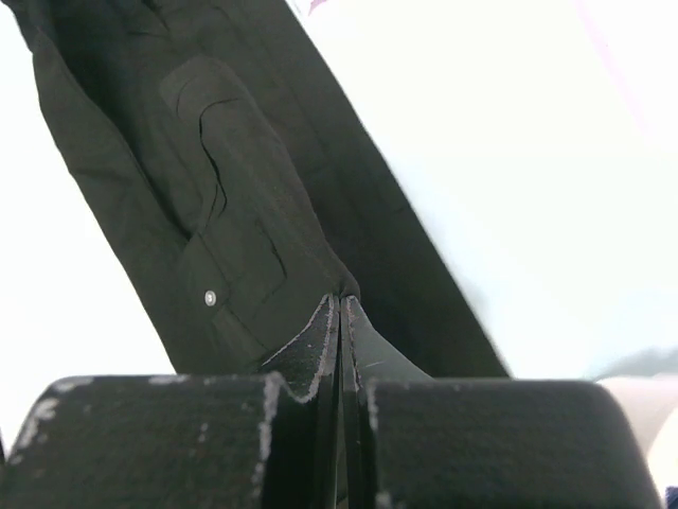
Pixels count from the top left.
viewer distance to the point at x=17, y=171	43.7 centimetres.
camera depth of the point at x=434, y=194	43.5 centimetres.
lens-to-point at x=76, y=235 distance	42.6 centimetres.
the point at x=124, y=325 camera depth	41.2 centimetres.
